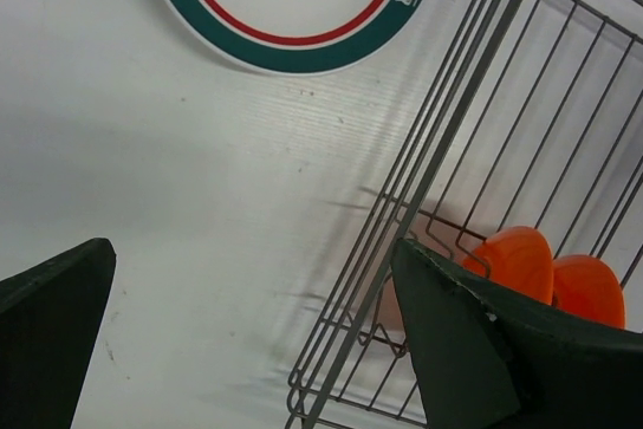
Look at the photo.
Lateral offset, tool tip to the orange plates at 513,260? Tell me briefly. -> Should be 0.163 meters to the right.
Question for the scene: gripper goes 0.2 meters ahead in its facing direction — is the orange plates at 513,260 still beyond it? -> No.
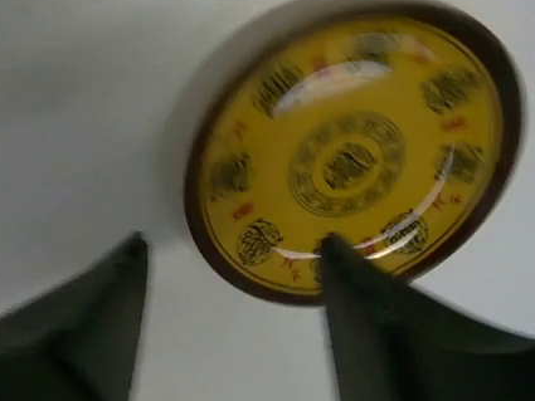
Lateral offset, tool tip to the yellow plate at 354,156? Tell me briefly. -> Should be 0.051 meters to the right.
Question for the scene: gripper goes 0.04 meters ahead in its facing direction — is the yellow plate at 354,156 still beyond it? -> Yes.
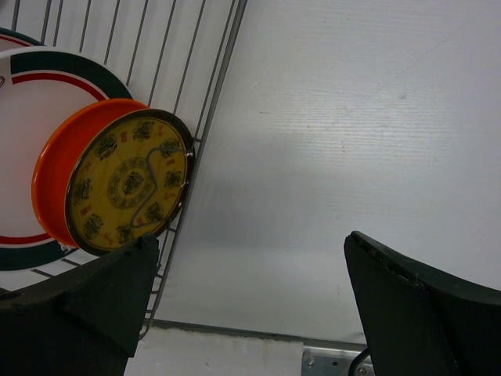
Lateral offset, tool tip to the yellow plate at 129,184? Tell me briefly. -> Should be 0.118 meters to the left.
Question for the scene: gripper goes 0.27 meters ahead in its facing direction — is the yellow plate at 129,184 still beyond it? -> No.
